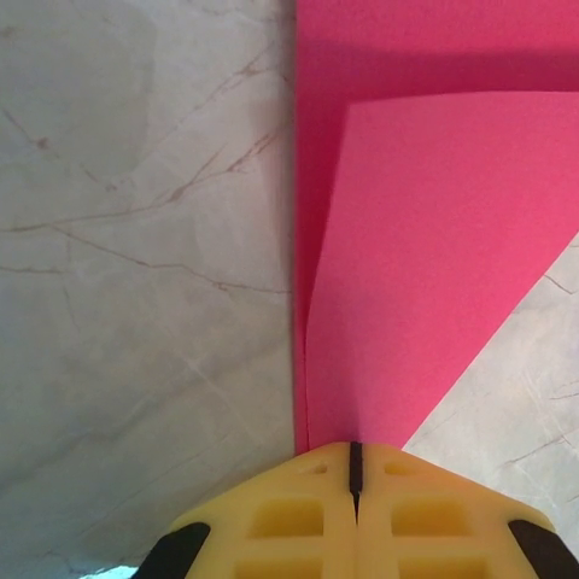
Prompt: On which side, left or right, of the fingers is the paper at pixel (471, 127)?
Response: right

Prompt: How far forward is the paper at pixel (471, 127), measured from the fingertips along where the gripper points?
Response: 0.6 inches

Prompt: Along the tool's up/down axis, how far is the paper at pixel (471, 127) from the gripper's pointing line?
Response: up: 2.5 inches

